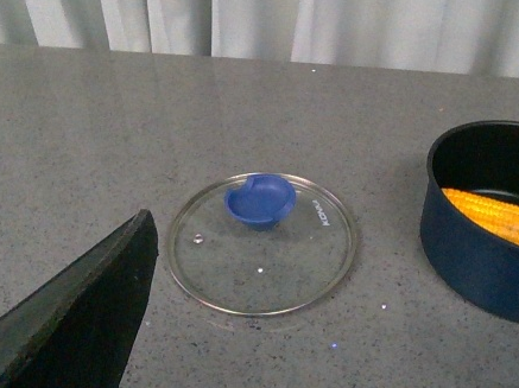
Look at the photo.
**Question:** you're the gripper. is the corn at (x=511, y=221) less than 20 centimetres from your fingertips? Answer in JSON.
**Answer:** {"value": false}

**Question:** Lateral offset, tool tip to the lid at (x=264, y=262)? Report lengths in centimetres. Answer in JSON. Positive means right.
**Answer:** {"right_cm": -3.8}

**Question:** What's the approach distance from the fingertips to the lid at (x=264, y=262)? Report lengths in centimetres. Answer in JSON.
**Answer:** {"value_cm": 21.6}

